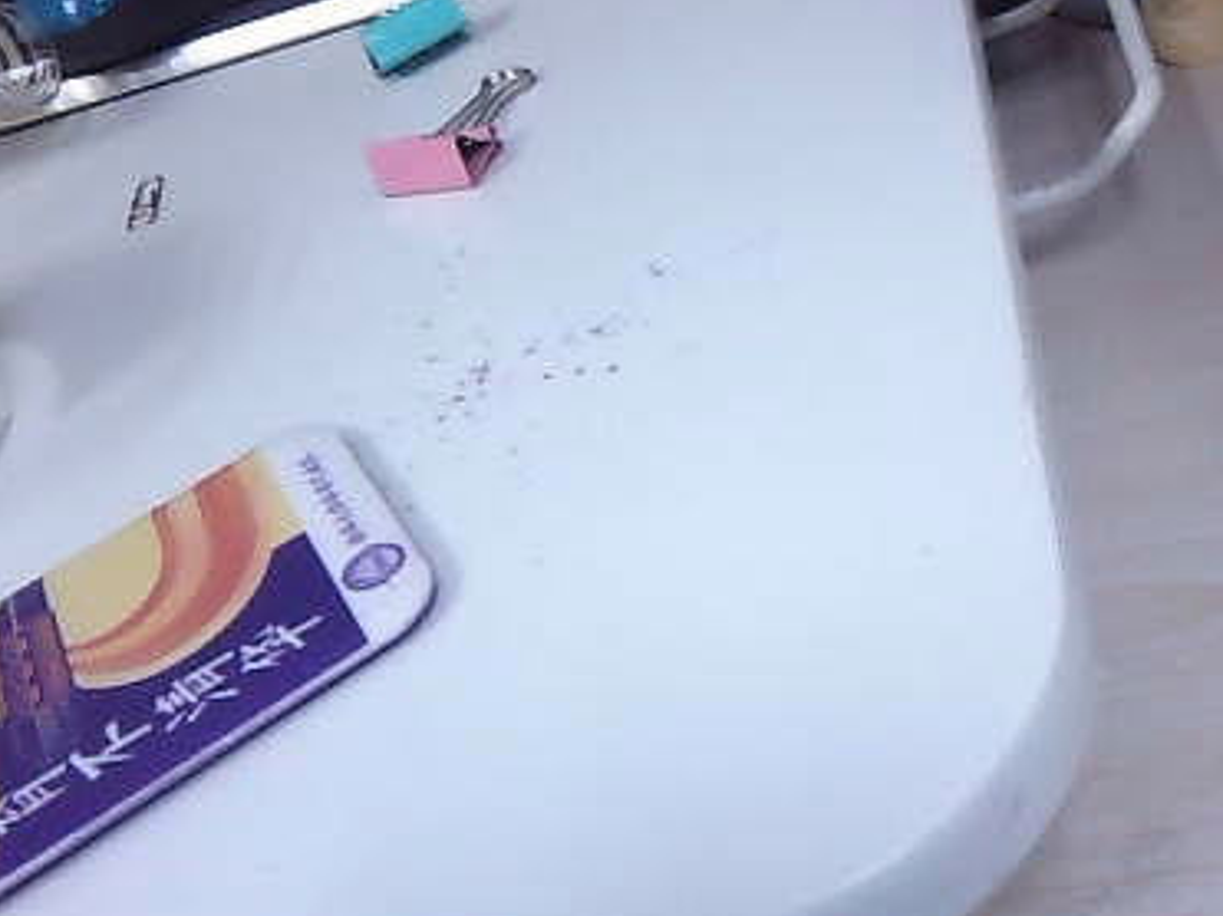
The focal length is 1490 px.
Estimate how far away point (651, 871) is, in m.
0.180
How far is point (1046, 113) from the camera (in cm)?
38.2
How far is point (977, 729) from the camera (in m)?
0.179
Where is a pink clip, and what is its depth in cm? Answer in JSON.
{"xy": [436, 156], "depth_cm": 32.7}
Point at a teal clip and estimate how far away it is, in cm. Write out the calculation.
Location: (417, 31)
Opposite edges: (366, 56), (464, 7)
Span in the image = √((464 - 366)² + (56 - 7)²) = 110 px
Physical span ≈ 2.8 cm
Distance = focal length · physical span / span in the image = 1490 · 2.8 / 110 = 37.9 cm
